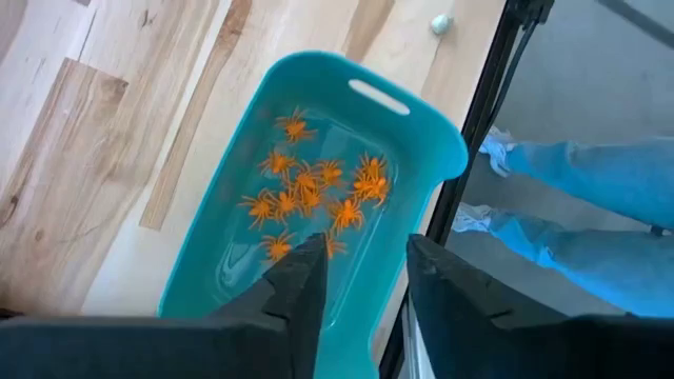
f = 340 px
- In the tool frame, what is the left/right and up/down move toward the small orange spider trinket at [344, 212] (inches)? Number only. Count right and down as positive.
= [-0.2, 2.3]
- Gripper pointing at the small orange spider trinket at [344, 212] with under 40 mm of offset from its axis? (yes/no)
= No.
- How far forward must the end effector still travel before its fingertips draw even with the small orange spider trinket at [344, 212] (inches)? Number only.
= 6.5
